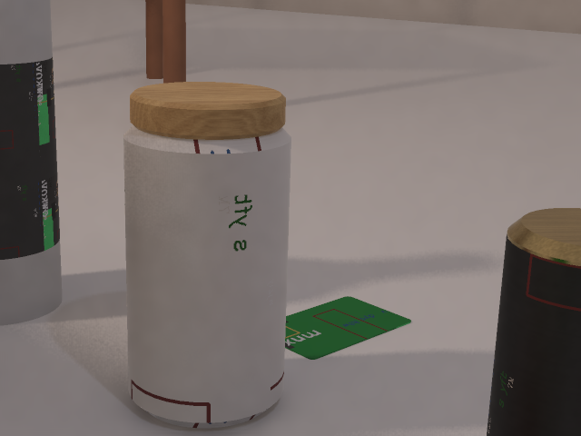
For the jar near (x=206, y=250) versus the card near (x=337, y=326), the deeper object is the card.
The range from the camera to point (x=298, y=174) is ninety-two centimetres.
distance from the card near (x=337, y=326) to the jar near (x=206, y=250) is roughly seventeen centimetres
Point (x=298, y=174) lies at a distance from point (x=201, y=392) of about fifty-one centimetres.
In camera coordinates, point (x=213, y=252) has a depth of forty centimetres.
